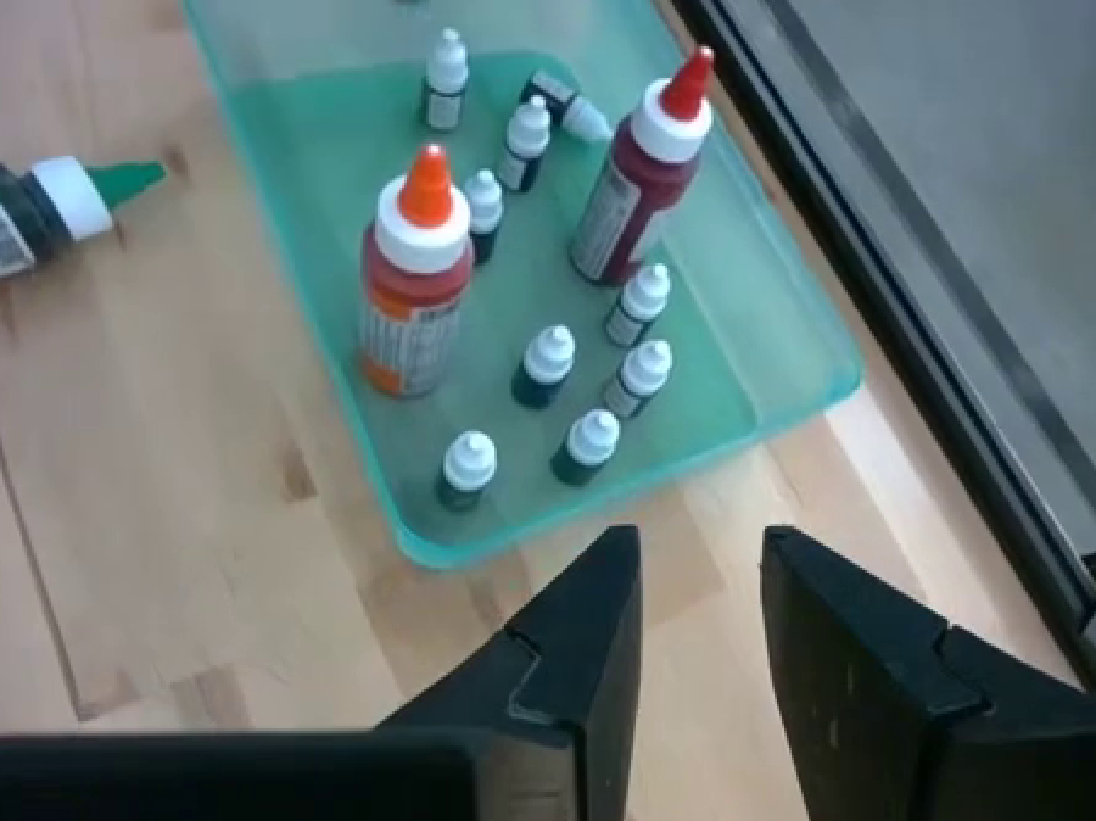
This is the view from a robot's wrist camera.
Input: In this image, which is closer: the translucent green tray or the red-capped bottle seen at 653,157?
Output: the red-capped bottle
Input: Find the distance between the translucent green tray seen at 317,105 and the red-capped bottle seen at 653,157.
Output: 16.6 centimeters
Input: For my lab report, what is the width of the red-capped bottle seen at 653,157?
Output: 3.2 centimeters
